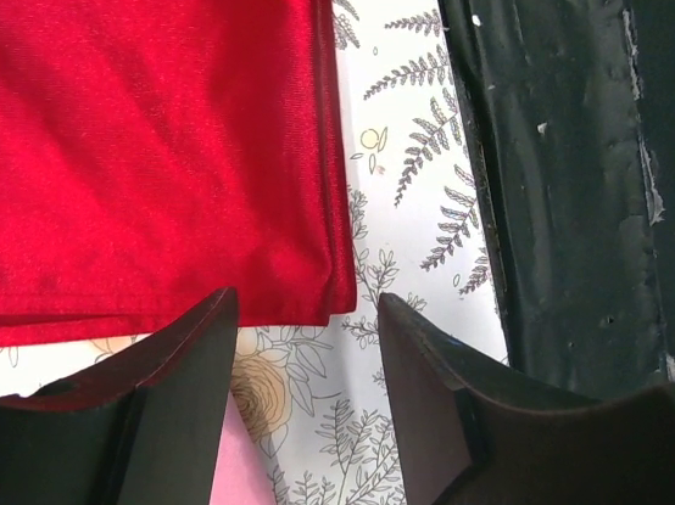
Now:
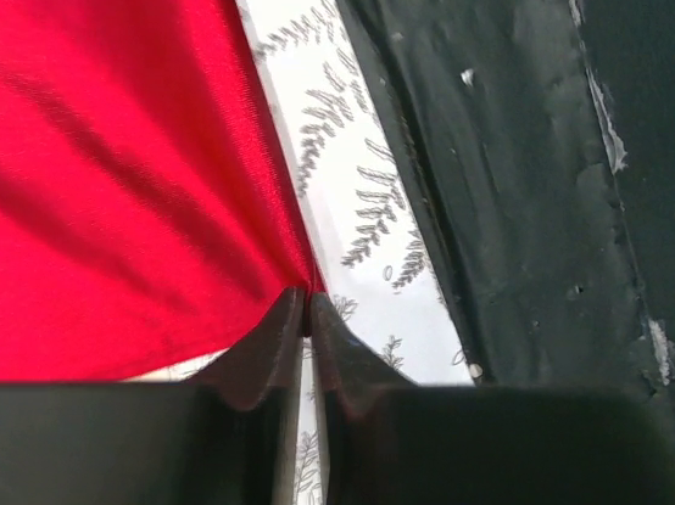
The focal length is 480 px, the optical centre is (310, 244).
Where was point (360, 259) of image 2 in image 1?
[435, 265]
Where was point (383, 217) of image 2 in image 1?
[459, 232]
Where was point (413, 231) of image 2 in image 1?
[482, 248]
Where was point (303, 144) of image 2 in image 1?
[406, 162]
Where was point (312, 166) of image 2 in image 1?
[409, 180]
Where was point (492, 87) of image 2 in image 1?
[561, 139]
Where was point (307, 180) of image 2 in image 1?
[403, 192]
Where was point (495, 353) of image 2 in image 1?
[533, 364]
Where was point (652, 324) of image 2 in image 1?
[668, 358]
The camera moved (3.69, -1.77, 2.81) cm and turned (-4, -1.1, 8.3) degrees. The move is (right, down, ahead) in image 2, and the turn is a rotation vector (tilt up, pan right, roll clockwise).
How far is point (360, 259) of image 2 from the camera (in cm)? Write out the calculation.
Match in image 1: (435, 265)
Lens distortion: small
Corrected for the turn = (435, 265) rotated by (4, 1.1, -8.3) degrees = (444, 213)
Shift in x = 444 - 360 = 84 px
Pixels from centre = 444 - 310 = 134 px
Depth = (focal length * move right - pixels from centre * move ahead) / shift = (480 * 3.69 - 134 * 2.81) / 84 = (1771.2 - 376.54) / 84 = 1394.66 / 84 = 16.6 cm
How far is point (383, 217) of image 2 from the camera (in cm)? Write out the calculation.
Match in image 1: (459, 232)
Lens distortion: small
Corrected for the turn = (459, 232) rotated by (4, 1.1, -8.3) degrees = (464, 176)
Shift in x = 464 - 383 = 81 px
Pixels from centre = 464 - 310 = 154 px
Depth = (focal length * move right - pixels from centre * move ahead) / shift = (480 * 3.69 - 154 * 2.81) / 81 = (1771.2 - 432.74) / 81 = 1338.46 / 81 = 16.5 cm
